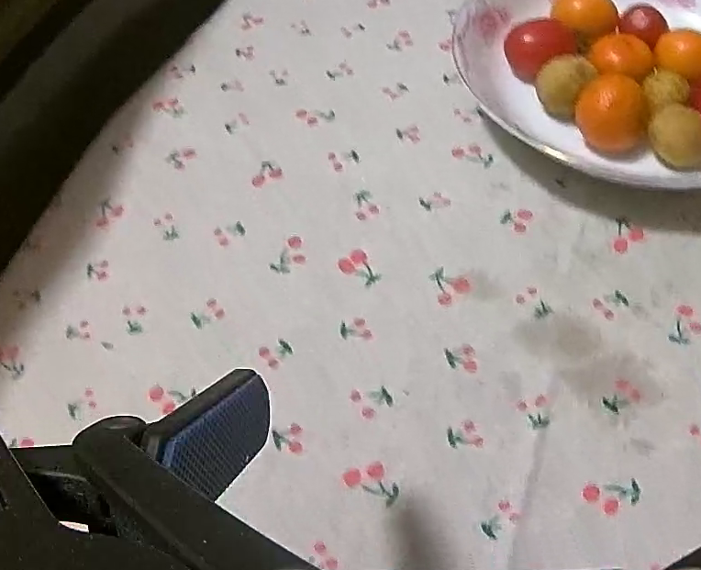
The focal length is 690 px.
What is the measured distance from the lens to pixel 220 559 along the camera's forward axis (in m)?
0.07

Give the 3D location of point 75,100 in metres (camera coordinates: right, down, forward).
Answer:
(-0.152, -0.094, 0.340)

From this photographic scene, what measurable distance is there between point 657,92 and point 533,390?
152mm

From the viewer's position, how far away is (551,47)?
30.3 cm

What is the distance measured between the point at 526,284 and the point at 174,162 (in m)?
0.18

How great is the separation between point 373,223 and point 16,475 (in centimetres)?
21.9

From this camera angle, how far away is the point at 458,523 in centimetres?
21.4

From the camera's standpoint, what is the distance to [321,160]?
12.31 inches

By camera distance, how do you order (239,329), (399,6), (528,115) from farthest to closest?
(399,6)
(528,115)
(239,329)

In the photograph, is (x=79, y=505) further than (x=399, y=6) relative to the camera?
No

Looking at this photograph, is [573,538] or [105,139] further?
[105,139]

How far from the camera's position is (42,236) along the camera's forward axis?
306 mm

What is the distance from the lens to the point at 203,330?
26.8cm

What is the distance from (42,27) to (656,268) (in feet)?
1.05

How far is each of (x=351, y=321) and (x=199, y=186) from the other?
0.343 ft

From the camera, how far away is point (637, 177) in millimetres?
242

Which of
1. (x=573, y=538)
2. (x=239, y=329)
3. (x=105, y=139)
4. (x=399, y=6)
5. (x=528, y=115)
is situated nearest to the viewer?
(x=573, y=538)

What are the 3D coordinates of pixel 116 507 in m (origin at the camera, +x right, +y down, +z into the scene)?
(-0.032, 0.030, 0.085)

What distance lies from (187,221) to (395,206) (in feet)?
0.31

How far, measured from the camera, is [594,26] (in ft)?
1.02

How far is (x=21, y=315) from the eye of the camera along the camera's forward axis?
0.28m

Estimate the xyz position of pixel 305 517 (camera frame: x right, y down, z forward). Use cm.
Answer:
(-1.8, 7.8, 22.2)

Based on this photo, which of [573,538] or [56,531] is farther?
[573,538]
